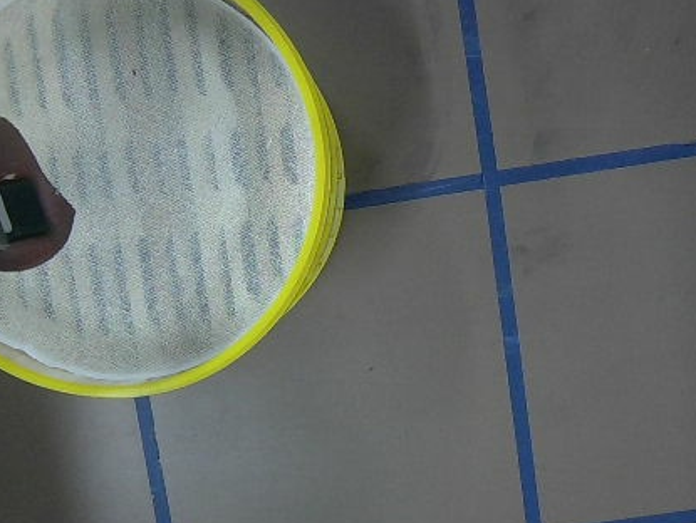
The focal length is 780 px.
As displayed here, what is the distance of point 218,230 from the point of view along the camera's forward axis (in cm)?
41.2

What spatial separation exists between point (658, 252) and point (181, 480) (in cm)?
34.3

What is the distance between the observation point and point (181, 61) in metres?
0.406

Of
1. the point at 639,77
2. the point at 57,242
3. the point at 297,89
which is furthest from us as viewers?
the point at 639,77

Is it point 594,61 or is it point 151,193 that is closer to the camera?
point 151,193

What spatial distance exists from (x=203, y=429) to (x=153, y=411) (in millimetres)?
35

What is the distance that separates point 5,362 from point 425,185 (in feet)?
0.853

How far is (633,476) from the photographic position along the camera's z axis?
19.62 inches

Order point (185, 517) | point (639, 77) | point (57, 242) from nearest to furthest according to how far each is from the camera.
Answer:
point (57, 242) < point (639, 77) < point (185, 517)

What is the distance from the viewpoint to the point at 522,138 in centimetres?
48.4

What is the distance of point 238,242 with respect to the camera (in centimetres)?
41.2

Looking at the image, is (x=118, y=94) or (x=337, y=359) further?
(x=337, y=359)

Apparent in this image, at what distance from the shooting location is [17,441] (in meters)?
0.518

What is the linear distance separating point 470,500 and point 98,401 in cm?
25.4

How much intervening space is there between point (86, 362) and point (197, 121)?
0.141 metres

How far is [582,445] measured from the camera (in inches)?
19.61

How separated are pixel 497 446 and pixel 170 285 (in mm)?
236

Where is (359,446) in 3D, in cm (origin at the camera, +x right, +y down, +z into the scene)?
(0.8, 12.2, 50.6)

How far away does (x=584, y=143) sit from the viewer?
18.97 inches

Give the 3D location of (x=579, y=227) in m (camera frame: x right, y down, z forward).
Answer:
(0.146, -0.022, 0.486)

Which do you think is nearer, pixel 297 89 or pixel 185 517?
pixel 297 89

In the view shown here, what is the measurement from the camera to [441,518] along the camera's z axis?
0.507 m

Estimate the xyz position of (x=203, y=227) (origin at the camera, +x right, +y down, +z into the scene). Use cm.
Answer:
(-7.6, -1.8, 41.2)
